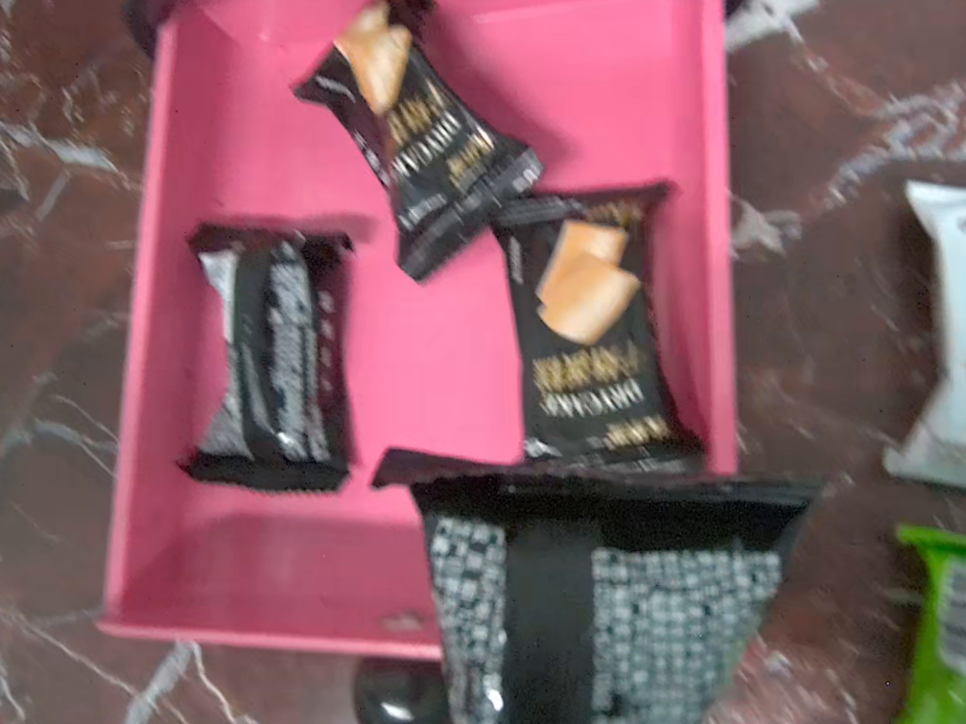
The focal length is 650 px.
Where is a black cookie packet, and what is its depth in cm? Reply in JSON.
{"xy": [454, 167], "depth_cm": 18.7}
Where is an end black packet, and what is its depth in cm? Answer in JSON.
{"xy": [575, 239], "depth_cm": 18.3}
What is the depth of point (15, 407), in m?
0.249
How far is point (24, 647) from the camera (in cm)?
22.9
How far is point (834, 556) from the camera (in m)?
0.179
